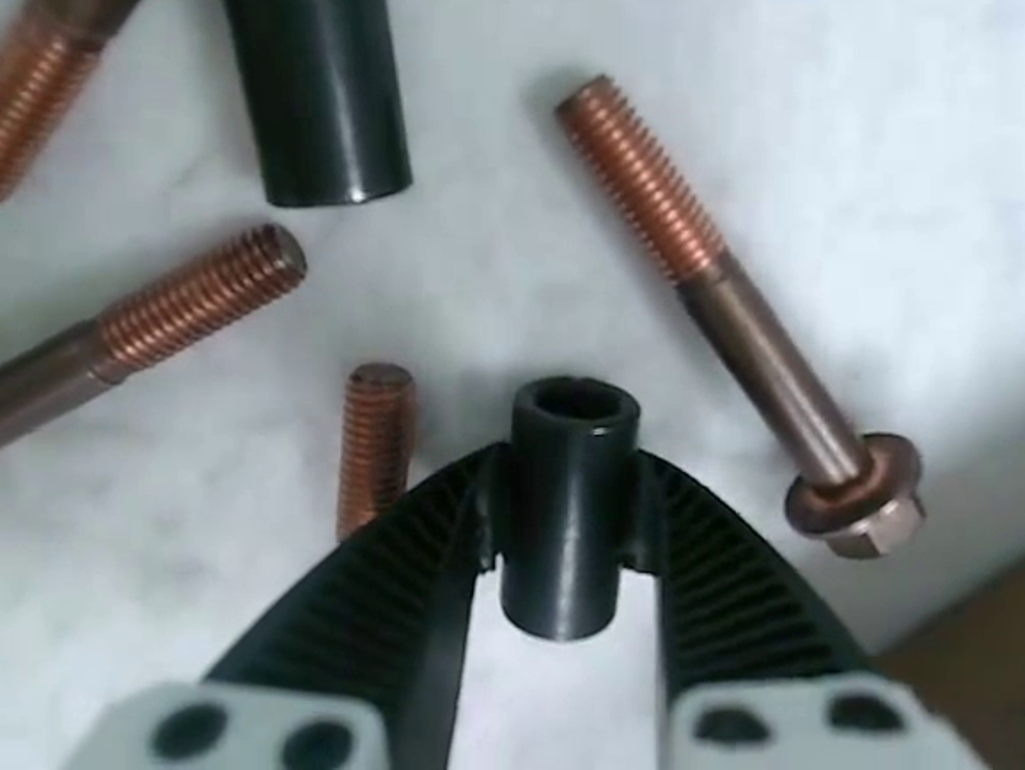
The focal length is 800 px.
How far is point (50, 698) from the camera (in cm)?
12.8
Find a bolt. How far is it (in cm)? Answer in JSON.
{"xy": [736, 316], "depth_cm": 9.9}
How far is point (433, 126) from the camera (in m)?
0.097
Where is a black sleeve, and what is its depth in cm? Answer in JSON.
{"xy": [573, 538], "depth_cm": 10.5}
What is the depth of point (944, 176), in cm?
10.1
